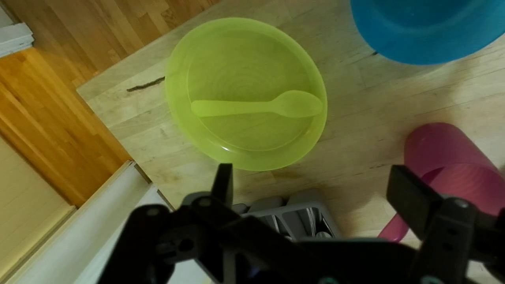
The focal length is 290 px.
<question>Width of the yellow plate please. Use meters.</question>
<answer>0.183</answer>
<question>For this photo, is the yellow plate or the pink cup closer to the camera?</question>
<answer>pink cup</answer>
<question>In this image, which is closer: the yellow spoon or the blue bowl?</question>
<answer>blue bowl</answer>
